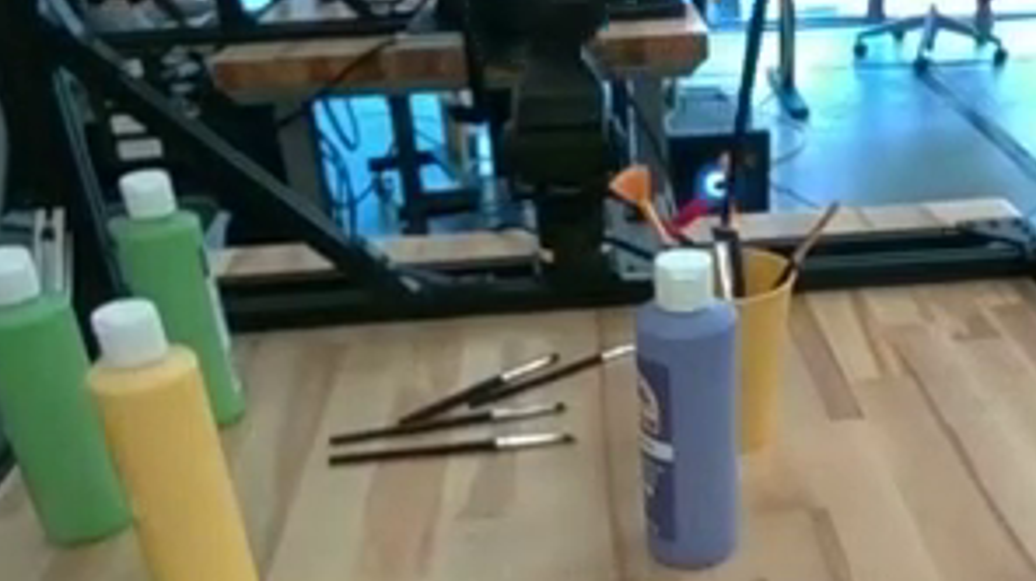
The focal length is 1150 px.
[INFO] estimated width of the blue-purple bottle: 47 mm
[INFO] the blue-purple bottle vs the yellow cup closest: the blue-purple bottle
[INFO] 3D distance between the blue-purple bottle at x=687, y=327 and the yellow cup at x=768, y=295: 120 mm
